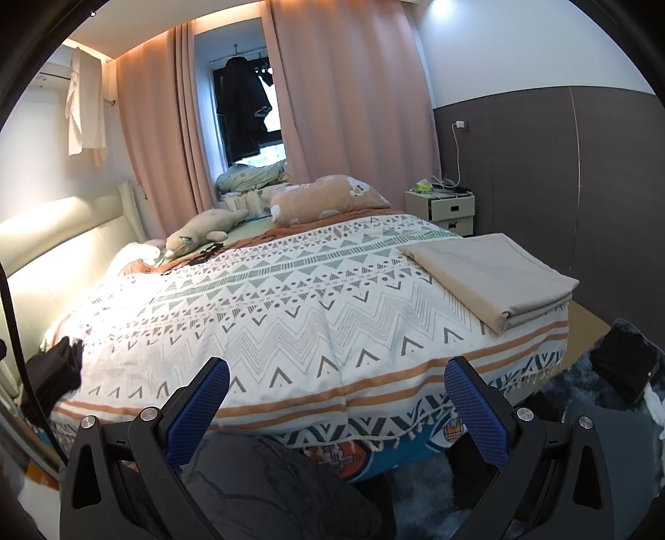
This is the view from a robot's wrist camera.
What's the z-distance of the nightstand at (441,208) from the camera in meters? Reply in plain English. The nightstand at (441,208) sits about 1.694 m away.
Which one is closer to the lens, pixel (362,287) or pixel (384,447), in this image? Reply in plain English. Pixel (384,447) is nearer.
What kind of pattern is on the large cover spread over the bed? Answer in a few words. Zigzags, triangles and stripes
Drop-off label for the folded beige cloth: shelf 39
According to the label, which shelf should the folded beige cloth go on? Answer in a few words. Shelf 39
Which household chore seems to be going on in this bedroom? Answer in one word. Bedmaking
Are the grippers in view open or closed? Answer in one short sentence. The grippers are open.
